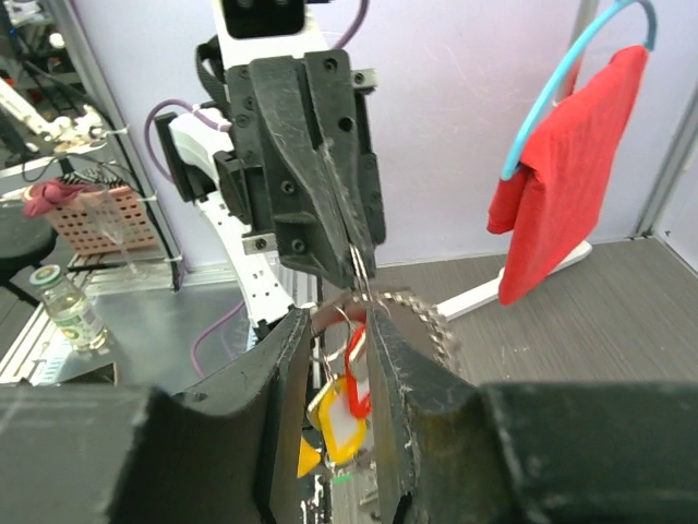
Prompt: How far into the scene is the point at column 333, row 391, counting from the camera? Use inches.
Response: 6.0

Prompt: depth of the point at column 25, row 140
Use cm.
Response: 117.3

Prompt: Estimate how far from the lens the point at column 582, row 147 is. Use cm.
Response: 52.3

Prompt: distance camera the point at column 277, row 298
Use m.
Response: 0.596

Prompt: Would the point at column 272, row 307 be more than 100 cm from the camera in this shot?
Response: no

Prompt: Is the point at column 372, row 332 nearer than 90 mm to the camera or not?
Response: no

